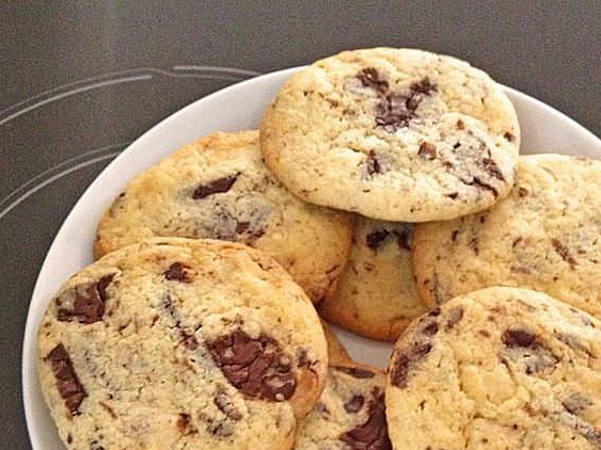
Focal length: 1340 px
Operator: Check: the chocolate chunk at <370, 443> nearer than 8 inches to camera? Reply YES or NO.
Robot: NO
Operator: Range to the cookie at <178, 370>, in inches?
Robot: Approximately 17.0 inches.
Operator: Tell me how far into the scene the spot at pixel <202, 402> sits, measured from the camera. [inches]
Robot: Maybe 16.8 inches.
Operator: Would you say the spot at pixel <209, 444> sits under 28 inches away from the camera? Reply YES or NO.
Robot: YES
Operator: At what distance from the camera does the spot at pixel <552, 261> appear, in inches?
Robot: Maybe 18.4 inches.
